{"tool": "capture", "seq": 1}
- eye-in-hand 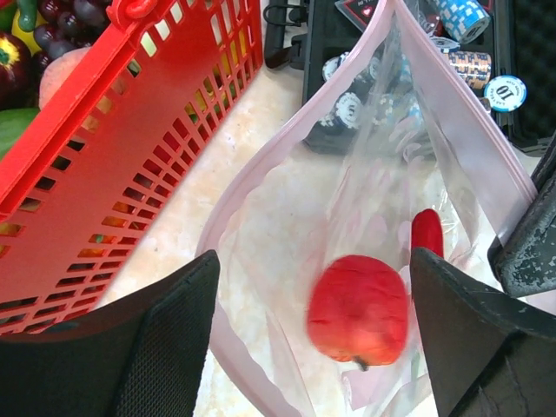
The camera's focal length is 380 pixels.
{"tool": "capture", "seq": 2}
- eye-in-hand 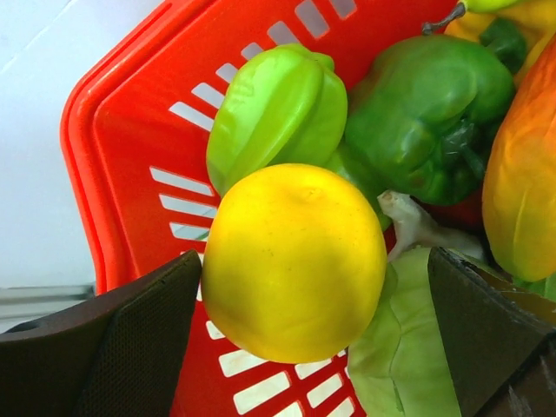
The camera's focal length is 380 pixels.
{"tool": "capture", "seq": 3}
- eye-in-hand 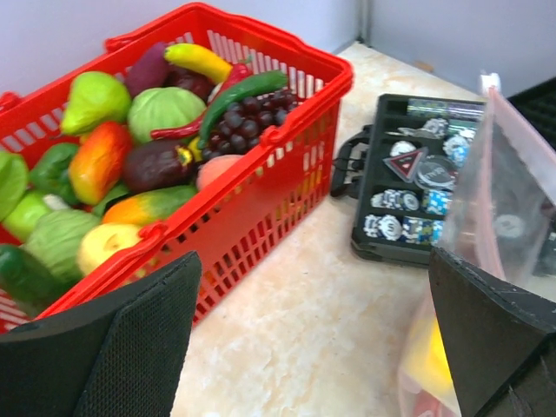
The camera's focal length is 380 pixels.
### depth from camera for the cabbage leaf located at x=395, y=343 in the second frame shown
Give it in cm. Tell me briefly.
Estimated at 14.0 centimeters.

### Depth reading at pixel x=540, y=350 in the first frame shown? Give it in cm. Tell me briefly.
5.9 centimeters, roughly.

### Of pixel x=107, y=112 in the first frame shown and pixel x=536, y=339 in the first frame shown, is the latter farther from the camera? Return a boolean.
False

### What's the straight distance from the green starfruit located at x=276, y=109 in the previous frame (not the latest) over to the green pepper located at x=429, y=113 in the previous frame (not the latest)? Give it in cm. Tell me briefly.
Best guess: 6.3 centimeters.

